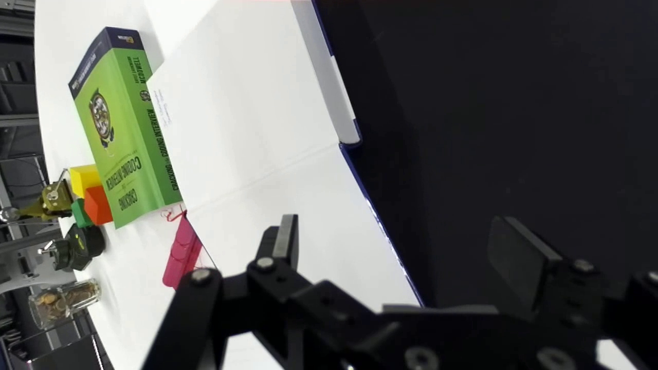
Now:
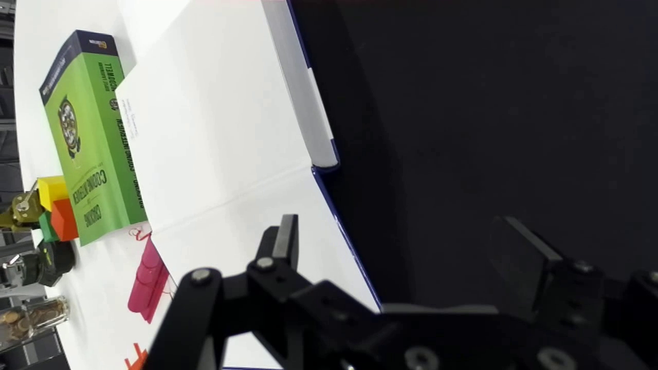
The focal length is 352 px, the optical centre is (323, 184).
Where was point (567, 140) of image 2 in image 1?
[561, 111]
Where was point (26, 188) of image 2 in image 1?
[53, 179]
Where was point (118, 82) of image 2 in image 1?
[148, 75]
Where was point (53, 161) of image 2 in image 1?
[83, 151]
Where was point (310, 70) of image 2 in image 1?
[333, 57]
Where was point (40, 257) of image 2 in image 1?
[70, 243]
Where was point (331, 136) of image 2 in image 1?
[353, 117]
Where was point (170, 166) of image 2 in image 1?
[204, 150]
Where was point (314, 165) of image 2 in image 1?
[341, 142]
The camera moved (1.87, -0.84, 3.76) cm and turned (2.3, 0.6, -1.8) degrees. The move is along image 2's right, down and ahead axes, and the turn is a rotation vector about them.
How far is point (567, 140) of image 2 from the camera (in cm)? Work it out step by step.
Same point in image 1: (561, 111)
Lens distortion: small
With the camera's turn undone = (561, 111) rotated by (-2.3, -0.6, 1.8) degrees = (556, 133)
Parallax in x = 556 − 567 = -11 px
Pixels from centre = 556 − 323 = 233 px
Depth = (focal length × move right − pixels from centre × move ahead) ÷ parallax = (352 × 1.87 − 233 × 3.76) ÷ (-11) = (658.24 − 876.08) ÷ (-11) = -217.84 ÷ (-11) = 19.8 cm
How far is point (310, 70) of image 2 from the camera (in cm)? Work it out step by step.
Same point in image 1: (333, 57)
Lens distortion: small
With the camera's turn undone = (333, 57) rotated by (-2.3, -0.6, 1.8) degrees = (333, 73)
Parallax in x = 333 − 310 = 23 px
Pixels from centre = 333 − 323 = 10 px
Depth = (focal length × move right − pixels from centre × move ahead) ÷ parallax = (352 × 1.87 − 10 × 3.76) ÷ 23 = (658.24 − 37.6) ÷ 23 = 620.64 ÷ 23 = 27.0 cm
